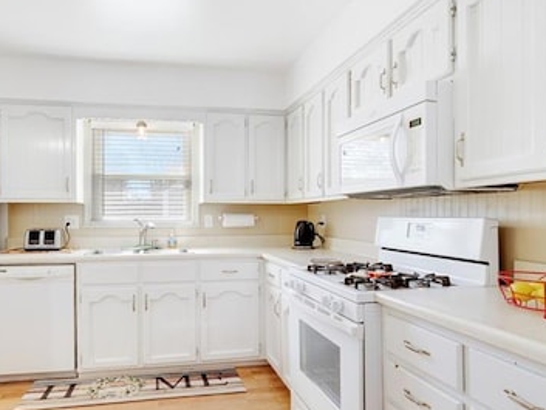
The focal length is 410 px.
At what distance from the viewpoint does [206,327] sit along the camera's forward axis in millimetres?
3137

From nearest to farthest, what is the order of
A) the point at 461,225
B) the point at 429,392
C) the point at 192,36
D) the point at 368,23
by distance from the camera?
the point at 429,392 → the point at 461,225 → the point at 368,23 → the point at 192,36

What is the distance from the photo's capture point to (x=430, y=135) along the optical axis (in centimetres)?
177

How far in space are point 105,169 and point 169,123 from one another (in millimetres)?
729

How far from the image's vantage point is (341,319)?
68.3 inches

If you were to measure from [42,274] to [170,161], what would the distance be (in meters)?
1.54

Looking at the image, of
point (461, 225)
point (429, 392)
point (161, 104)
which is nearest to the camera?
point (429, 392)

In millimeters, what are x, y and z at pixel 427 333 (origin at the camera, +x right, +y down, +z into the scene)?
(497, 428, 1418)

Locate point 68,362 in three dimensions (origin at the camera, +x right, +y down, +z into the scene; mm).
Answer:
(-1535, 1181, 2822)

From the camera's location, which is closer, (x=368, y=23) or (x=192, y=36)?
(x=368, y=23)

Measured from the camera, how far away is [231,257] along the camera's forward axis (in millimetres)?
3197

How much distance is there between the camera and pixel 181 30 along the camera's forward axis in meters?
2.78

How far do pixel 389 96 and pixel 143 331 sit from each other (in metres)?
2.34

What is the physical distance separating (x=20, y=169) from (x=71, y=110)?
638 mm

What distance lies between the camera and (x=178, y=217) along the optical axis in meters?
3.75

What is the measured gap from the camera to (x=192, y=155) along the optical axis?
3.83m

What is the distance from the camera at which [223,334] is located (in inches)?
125

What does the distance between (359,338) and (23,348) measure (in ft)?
8.15

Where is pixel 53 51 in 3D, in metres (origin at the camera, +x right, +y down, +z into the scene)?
(-1.74, -1.21, 3.01)

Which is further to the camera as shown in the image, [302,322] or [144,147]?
[144,147]

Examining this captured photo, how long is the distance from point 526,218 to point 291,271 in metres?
1.14

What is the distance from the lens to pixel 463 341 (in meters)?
1.28
